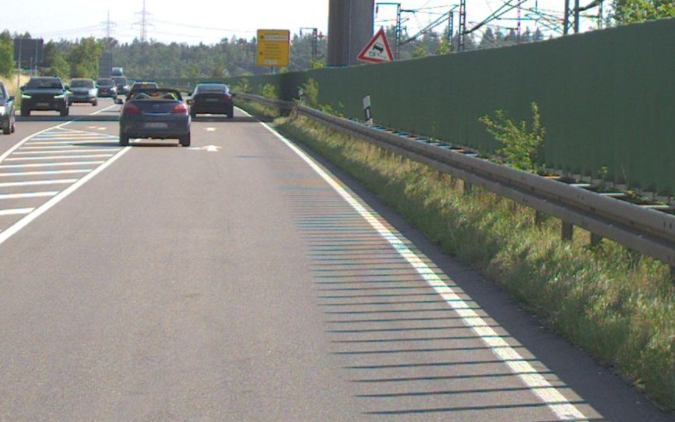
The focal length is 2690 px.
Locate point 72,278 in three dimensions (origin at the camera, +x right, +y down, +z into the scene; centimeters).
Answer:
(-206, 52, 2091)

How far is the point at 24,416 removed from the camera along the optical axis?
1251cm

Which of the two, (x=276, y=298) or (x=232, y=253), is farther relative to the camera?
(x=232, y=253)

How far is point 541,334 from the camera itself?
16.9 m

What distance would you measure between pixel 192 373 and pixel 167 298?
489 centimetres

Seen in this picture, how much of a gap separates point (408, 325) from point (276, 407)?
4.47 meters

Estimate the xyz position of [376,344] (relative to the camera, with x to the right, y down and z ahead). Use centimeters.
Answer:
(23, 79, 1614)

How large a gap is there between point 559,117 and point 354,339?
996 cm

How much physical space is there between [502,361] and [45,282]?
6.19m

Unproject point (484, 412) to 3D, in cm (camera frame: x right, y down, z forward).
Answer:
(70, 95, 1288)

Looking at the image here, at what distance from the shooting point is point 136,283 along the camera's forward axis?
20.8m

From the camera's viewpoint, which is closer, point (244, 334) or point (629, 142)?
point (244, 334)

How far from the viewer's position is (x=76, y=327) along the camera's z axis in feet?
55.8

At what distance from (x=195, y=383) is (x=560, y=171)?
39.4 ft

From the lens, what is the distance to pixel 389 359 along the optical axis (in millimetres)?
15251

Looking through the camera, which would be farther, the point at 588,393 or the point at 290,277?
the point at 290,277

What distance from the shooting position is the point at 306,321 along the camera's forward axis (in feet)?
58.1

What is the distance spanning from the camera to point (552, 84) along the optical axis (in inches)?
1059

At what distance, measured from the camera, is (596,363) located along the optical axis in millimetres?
15219

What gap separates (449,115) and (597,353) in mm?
24379

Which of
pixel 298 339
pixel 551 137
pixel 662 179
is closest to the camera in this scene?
pixel 298 339

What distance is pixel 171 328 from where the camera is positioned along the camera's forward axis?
1723cm

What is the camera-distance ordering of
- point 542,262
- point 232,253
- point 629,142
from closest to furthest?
point 629,142 → point 542,262 → point 232,253
